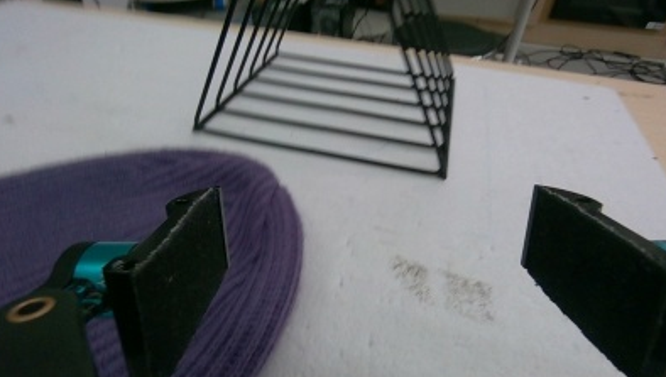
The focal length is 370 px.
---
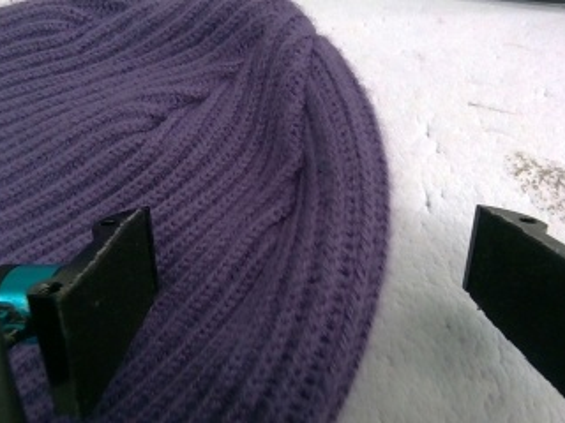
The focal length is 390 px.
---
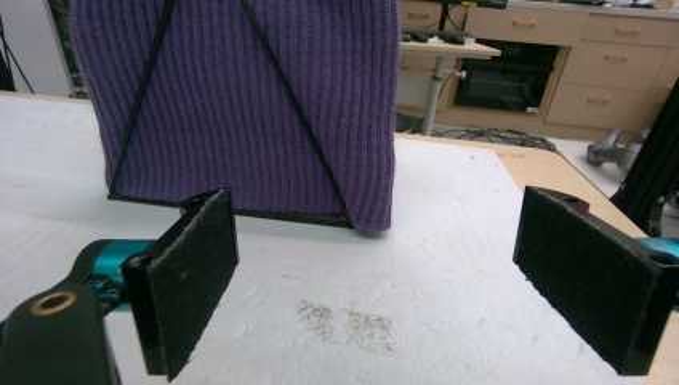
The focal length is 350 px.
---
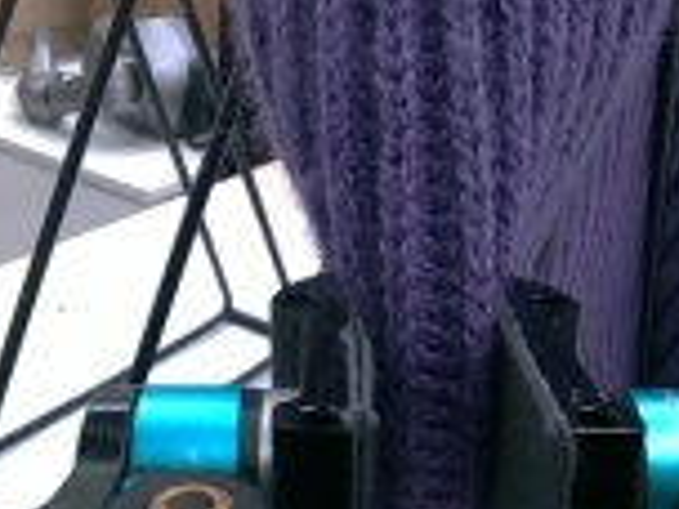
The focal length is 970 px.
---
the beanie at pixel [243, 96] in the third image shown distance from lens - 22.4cm
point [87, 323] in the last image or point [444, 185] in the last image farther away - point [87, 323] in the last image
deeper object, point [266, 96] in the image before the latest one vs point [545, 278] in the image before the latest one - point [266, 96] in the image before the latest one
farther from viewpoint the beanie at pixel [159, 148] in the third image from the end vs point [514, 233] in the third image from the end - the beanie at pixel [159, 148] in the third image from the end
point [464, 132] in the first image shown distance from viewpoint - 29.0cm
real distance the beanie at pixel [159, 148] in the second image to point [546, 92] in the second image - 13.1cm
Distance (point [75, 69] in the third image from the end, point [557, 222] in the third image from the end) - 17.6cm
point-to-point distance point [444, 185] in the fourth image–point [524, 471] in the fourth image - 2.8cm
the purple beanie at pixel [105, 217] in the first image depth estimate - 20.2cm
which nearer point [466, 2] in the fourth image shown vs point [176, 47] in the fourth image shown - point [466, 2] in the fourth image shown
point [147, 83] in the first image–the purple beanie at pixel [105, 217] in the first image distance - 19.0cm
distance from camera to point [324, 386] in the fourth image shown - 8.4cm
